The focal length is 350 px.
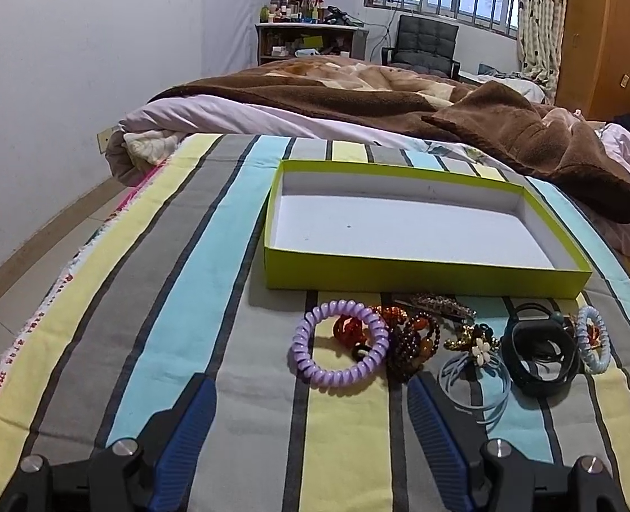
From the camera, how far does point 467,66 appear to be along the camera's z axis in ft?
7.18

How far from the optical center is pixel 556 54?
171.6 centimetres

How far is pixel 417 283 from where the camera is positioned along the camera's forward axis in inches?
9.25

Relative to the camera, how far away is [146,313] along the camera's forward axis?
210 millimetres

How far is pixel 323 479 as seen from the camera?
0.453 ft

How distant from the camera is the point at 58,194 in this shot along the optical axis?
3.446 feet

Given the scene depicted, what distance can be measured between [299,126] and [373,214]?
1.290ft

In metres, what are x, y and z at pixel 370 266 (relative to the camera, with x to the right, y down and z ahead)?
(0.036, 0.007, 0.225)

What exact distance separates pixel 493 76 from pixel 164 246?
267.8 centimetres

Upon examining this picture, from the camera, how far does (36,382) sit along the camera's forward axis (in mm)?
154

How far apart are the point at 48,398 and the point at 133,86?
61.15 inches

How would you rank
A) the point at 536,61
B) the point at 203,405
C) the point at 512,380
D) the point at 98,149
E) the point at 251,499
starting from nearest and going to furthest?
the point at 203,405, the point at 251,499, the point at 512,380, the point at 98,149, the point at 536,61

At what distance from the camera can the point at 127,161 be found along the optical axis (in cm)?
67.7

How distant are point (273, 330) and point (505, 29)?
2.94 metres

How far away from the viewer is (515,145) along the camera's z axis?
636mm

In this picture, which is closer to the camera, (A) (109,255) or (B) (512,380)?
(B) (512,380)

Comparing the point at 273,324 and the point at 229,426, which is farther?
the point at 273,324

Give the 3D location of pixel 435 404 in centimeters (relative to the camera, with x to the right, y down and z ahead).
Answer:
(3.5, 4.2, 8.9)

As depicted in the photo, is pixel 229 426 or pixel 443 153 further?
pixel 443 153

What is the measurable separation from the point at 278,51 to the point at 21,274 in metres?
2.15

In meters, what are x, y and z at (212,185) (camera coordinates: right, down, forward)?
(-0.109, -0.077, 0.355)

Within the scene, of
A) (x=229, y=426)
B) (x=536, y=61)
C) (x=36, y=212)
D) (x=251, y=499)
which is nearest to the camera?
(x=251, y=499)

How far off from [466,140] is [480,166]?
0.22m
